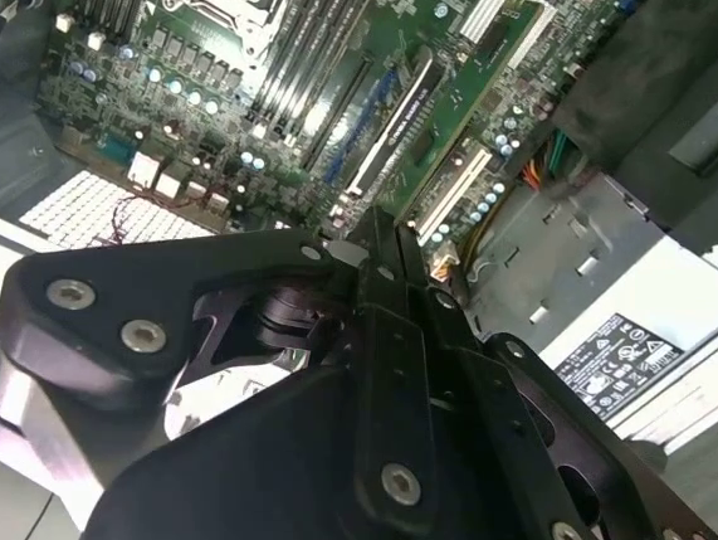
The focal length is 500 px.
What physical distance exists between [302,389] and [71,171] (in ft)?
1.021

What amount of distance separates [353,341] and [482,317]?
252mm

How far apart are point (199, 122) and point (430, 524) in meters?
0.340

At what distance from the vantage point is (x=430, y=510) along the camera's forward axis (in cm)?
6.4

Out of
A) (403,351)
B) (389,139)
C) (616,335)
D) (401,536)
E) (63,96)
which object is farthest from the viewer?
(63,96)

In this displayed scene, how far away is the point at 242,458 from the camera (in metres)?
0.066

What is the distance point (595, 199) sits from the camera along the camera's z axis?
28.3 cm

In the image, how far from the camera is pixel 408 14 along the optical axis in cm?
31.0

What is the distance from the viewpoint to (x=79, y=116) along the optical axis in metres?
0.348

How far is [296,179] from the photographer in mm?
372

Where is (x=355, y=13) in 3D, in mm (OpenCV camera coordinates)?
(-2, -160, 308)

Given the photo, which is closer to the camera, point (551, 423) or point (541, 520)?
point (541, 520)

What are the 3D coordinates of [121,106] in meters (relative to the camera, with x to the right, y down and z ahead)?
(-0.167, -0.115, 0.344)

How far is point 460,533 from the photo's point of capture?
7.0 cm

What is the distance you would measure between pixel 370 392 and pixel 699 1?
278 mm

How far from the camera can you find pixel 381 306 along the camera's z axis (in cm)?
11.3

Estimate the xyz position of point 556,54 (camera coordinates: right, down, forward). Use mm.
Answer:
(128, -139, 321)

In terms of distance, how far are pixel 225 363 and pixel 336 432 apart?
0.036 metres

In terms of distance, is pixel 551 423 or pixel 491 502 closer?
pixel 491 502

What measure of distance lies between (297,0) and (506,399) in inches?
11.57

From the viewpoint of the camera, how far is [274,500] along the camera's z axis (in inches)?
2.49

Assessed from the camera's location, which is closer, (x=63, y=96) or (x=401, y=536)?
(x=401, y=536)

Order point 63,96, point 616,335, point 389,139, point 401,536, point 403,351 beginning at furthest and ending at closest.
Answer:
point 63,96 → point 389,139 → point 616,335 → point 403,351 → point 401,536
